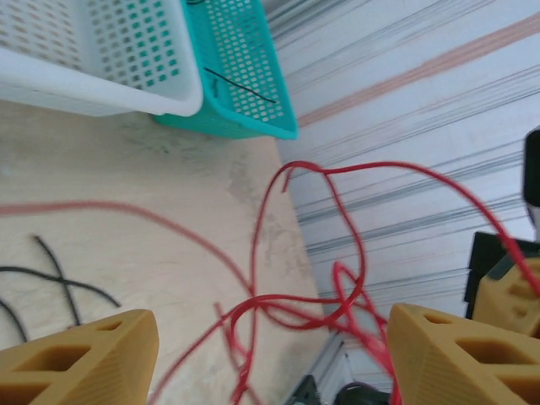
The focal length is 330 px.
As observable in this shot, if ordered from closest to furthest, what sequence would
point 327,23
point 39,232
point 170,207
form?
point 39,232 → point 170,207 → point 327,23

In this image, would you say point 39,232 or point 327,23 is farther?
point 327,23

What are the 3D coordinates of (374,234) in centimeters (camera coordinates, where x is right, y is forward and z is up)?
(23.6, 72.1, -7.6)

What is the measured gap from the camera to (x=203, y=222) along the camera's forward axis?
0.437 metres

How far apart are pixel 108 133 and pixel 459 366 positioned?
14.09 inches

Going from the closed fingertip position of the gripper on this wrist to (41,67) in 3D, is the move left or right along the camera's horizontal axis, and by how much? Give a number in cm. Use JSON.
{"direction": "left", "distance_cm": 12.5}

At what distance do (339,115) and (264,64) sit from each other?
0.251 metres

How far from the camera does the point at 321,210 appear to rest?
0.771m

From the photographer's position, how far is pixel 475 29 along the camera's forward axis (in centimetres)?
62.9

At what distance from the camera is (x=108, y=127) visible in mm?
342

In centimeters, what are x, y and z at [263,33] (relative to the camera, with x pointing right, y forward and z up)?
(-0.5, 56.8, 29.0)

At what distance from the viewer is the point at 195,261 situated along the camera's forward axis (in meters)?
0.401

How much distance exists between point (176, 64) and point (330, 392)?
621 mm

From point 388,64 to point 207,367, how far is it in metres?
0.668

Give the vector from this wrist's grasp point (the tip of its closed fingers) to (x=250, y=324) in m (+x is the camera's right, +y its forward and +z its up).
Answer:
(-0.024, 0.370, -0.141)

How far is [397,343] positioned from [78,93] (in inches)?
8.43

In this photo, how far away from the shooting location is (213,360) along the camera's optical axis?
0.381m

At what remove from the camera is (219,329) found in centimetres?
40.5

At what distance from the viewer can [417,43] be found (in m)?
0.673

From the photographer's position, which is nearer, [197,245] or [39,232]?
[39,232]

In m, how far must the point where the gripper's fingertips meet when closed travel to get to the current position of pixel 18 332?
0.224

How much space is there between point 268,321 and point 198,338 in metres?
0.163

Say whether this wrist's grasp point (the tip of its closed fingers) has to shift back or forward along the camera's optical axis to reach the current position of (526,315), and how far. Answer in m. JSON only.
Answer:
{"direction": "forward", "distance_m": 0.023}

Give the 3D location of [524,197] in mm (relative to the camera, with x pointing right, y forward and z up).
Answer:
(133, 168, 1)

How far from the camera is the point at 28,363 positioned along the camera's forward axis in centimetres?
6.6

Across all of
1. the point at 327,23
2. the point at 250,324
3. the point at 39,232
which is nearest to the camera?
the point at 39,232

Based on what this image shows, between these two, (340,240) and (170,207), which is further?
(340,240)
